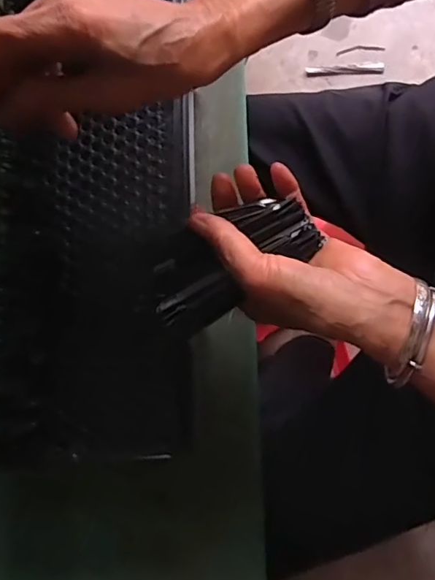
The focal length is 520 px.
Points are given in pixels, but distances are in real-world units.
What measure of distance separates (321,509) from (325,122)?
41.9 cm

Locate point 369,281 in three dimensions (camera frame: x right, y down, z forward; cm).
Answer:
(8.9, -0.7, 29.7)

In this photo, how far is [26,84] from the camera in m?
0.26

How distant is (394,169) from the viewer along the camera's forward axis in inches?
19.90

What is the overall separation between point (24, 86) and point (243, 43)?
121 mm

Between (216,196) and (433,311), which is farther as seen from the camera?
(216,196)

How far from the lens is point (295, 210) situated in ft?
1.12

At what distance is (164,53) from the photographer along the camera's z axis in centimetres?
25.7

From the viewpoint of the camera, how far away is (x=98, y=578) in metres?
0.47

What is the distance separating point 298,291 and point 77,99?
16.2 centimetres

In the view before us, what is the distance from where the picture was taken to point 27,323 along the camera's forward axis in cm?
38.7

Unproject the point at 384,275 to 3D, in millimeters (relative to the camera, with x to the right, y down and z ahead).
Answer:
(100, -10, 301)

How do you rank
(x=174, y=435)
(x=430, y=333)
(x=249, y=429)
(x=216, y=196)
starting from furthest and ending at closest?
1. (x=249, y=429)
2. (x=174, y=435)
3. (x=216, y=196)
4. (x=430, y=333)

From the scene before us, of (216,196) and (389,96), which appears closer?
(216,196)

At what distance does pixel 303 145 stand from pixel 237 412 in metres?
0.28

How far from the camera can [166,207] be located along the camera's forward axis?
39.6cm

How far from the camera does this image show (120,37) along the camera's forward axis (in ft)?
0.80

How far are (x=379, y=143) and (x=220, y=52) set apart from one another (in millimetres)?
289

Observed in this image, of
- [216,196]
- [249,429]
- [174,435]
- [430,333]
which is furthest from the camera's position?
[249,429]

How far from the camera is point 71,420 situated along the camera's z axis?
15.10 inches

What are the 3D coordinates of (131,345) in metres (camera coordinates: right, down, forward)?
(-0.062, 0.036, 0.410)

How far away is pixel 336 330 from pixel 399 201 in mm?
272

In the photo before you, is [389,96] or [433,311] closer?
[433,311]
